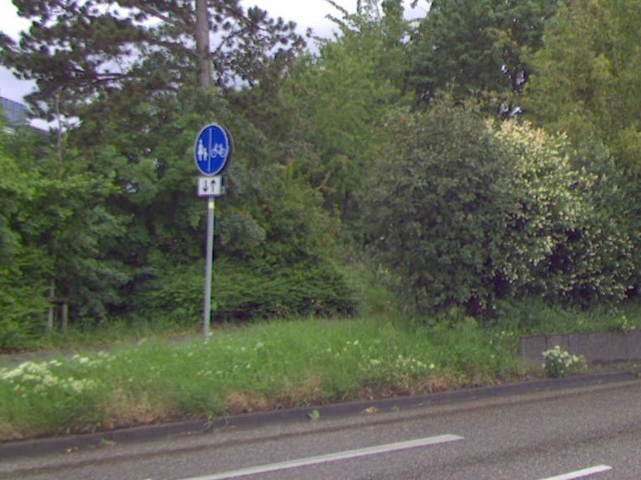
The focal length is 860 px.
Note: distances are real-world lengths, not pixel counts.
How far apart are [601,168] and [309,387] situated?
7051 millimetres

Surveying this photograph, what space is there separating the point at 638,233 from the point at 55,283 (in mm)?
10882

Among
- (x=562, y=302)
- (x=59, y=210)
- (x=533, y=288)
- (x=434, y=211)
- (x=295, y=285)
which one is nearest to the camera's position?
(x=434, y=211)

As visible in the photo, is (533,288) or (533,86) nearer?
(533,288)

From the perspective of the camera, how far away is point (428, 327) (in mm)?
11562

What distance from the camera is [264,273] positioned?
19.9 m

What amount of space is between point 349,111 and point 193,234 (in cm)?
1252

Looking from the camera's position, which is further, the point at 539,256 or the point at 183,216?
the point at 183,216

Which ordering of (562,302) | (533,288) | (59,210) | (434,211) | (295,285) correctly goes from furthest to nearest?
(295,285), (59,210), (533,288), (562,302), (434,211)

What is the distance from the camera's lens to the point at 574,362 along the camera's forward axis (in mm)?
11879

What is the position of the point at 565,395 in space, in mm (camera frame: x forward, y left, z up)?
(11358, -3347, -2037)

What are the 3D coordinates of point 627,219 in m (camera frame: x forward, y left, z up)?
(13.64, -5.04, 0.33)

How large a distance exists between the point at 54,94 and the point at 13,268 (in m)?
7.93

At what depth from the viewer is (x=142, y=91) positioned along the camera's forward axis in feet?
65.0

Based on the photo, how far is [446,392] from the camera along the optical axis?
10206 mm

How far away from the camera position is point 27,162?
53.9 feet

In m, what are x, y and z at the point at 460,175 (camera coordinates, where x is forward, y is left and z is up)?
(11.93, -1.97, 0.87)

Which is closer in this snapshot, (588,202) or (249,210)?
(588,202)

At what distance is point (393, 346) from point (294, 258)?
1101 centimetres

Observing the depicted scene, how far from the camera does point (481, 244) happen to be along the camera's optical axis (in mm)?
12316

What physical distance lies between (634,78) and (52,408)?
12.4 metres

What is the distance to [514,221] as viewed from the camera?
12.0 m

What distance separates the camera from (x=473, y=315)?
12.1 meters
